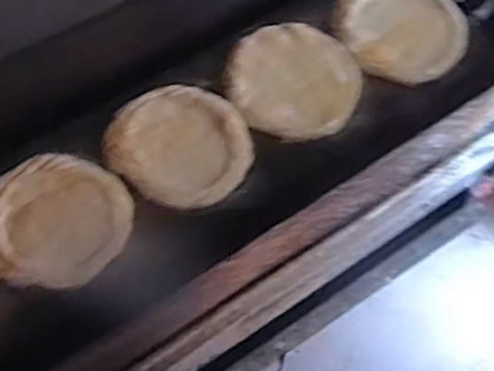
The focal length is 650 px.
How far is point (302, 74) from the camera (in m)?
0.699
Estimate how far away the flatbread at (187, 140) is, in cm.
67.7
